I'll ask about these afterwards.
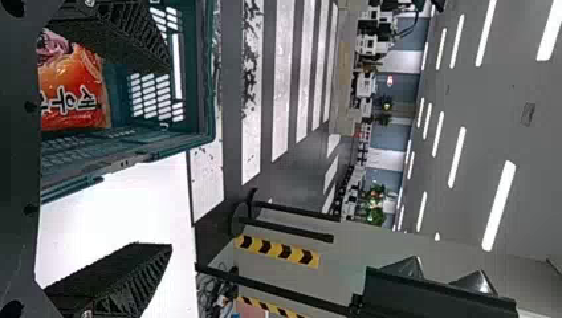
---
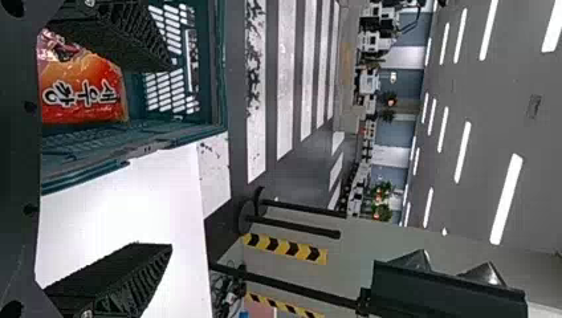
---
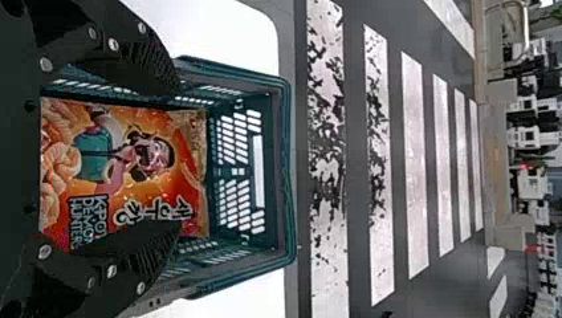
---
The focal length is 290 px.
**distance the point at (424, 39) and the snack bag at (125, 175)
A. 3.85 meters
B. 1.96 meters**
A

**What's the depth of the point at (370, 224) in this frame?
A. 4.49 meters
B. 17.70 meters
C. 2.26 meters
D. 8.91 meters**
C

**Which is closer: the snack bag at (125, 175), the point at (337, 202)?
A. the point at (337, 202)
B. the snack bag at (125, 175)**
B

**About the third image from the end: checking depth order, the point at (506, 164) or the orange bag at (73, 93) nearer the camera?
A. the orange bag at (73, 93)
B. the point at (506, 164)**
A

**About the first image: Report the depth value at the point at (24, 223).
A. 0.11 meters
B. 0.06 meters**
A

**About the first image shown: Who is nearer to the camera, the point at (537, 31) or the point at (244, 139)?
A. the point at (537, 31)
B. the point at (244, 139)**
B

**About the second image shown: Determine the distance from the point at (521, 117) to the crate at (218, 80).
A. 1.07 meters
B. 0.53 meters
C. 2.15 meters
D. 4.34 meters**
D

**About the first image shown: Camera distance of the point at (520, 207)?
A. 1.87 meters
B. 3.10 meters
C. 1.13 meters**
B

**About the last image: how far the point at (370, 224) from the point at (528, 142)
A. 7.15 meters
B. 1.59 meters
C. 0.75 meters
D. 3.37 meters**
A

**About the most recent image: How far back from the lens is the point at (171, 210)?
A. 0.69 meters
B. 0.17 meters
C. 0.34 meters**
C

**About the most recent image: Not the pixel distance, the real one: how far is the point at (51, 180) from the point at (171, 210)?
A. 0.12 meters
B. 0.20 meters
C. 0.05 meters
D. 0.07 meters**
A

